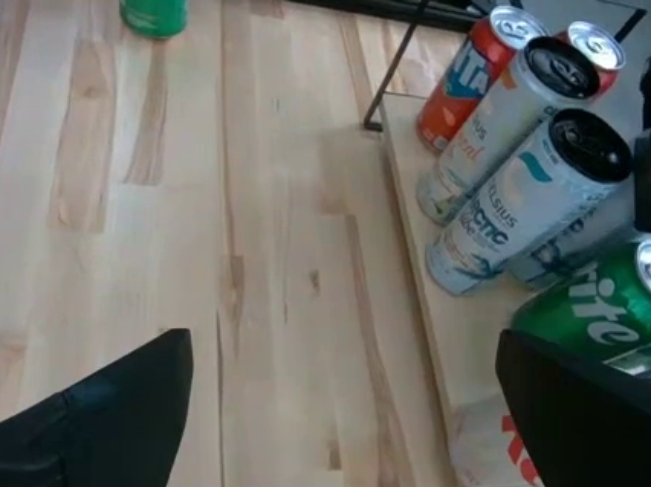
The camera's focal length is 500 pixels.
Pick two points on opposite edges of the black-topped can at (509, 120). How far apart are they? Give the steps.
Physical span ~ 15.8 cm
Edges: (422, 209), (579, 51)
Span in pixels = sqrt((579 - 422)**2 + (209 - 51)**2) = 223 px
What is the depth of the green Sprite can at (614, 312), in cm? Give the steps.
Physical span ~ 6.0 cm
Edges: (590, 264), (633, 350)
Span in pixels = sqrt((633 - 590)**2 + (350 - 264)**2) = 96 px
Distance = focal length * physical span / span in pixels = 500 * 6.0 / 96 = 31.2 cm
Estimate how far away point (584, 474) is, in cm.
7.9
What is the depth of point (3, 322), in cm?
34.5
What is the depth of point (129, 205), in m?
0.411
